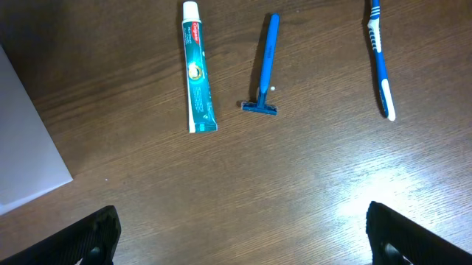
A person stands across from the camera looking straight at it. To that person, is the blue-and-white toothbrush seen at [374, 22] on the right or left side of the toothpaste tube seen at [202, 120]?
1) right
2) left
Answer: 2) left
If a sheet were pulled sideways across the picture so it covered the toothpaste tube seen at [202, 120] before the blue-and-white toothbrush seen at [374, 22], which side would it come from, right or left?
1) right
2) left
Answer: 2) left
